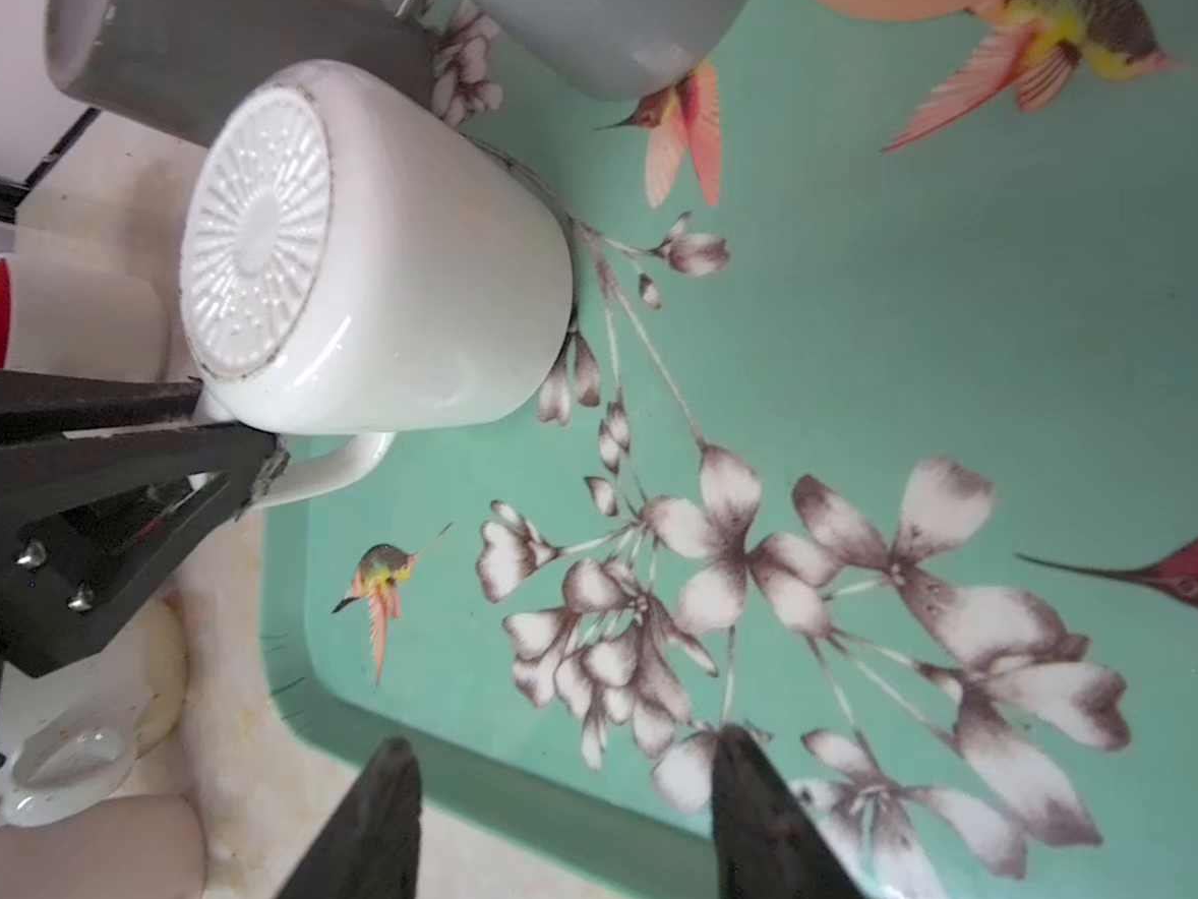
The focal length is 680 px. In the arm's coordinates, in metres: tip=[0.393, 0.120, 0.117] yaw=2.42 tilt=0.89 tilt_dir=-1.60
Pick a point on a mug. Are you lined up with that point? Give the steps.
Mug: at (375, 284)
Spot straight below the gripper: (821, 659)
Gap right in the picture: about -0.073 m
Gap up in the picture: about 0.085 m
Picture right, in the arm's axes = (cos(yaw), sin(yaw)) = (cos(2.42), sin(2.42)) = (-0.751, 0.661)
Picture up, in the arm's axes = (-sin(yaw), cos(yaw)) = (-0.661, -0.751)
Move = gap right * picture right + gap up * picture up = -0.073 * (-0.751, 0.661) + 0.085 * (-0.661, -0.751) = (-0.001, -0.112) m
Target = tip + move = (0.393, 0.120) + (-0.001, -0.112) = (0.392, 0.008) m
Distance to move = sqrt((-0.001)^2 + (-0.112)^2) = 0.112 m
Lined up (within 0.02 m)? 0.112 >= 0.02, so no
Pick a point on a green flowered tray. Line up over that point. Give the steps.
Green flowered tray: at (1195, 767)
Spot straight below the gripper: (821, 659)
Gap right in the picture: about 0.069 m
Gap up in the picture: about -0.011 m
Picture right, in the arm's axes = (cos(yaw), sin(yaw)) = (cos(2.42), sin(2.42)) = (-0.751, 0.661)
Picture up, in the arm's axes = (-sin(yaw), cos(yaw)) = (-0.661, -0.751)
Move = gap right * picture right + gap up * picture up = 0.069 * (-0.751, 0.661) + (-0.011) * (-0.661, -0.751) = (-0.045, 0.054) m
Target = tip + move = (0.393, 0.120) + (-0.045, 0.054) = (0.348, 0.174) m
Distance to move = sqrt((-0.045)^2 + 0.054^2) = 0.070 m
Lined up already (within 0.02 m)? 0.070 >= 0.02, so no
